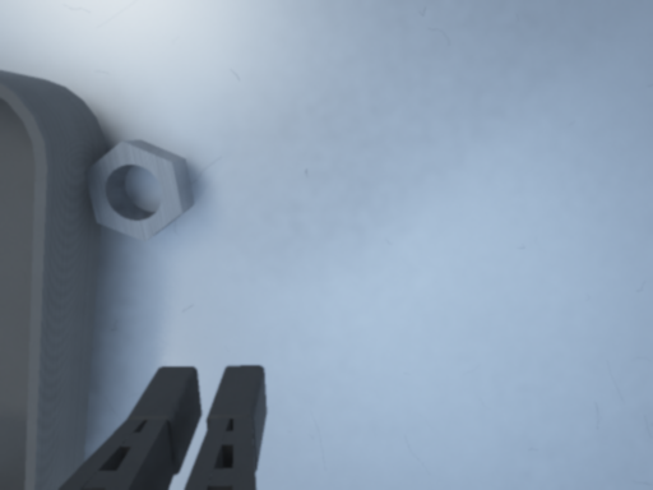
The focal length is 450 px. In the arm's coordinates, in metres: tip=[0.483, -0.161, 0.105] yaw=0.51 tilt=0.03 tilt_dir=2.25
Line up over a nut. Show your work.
Nut: pixel (116, 195)
Spot straight below the gripper: (273, 243)
Error right in the picture ≈ -0.070 m
Error up in the picture ≈ 0.027 m
Picture right, in the arm's axes = (cos(yaw), sin(yaw)) = (cos(0.51), sin(0.51)) = (0.873, 0.488)
Picture up, in the arm's axes = (-sin(yaw), cos(yaw)) = (-0.488, 0.873)
Move = error right × picture right + error up × picture up = -0.070 × (0.873, 0.488) + 0.027 × (-0.488, 0.873) = (-0.074, -0.011) m
Goal = tip + move = (0.483, -0.161) + (-0.074, -0.011) = (0.409, -0.172) m
Distance to move = √((-0.074)² + (-0.011)²) = 0.075 m
Lined up before moving (within 0.02 m)? 0.075 ≥ 0.02, so no
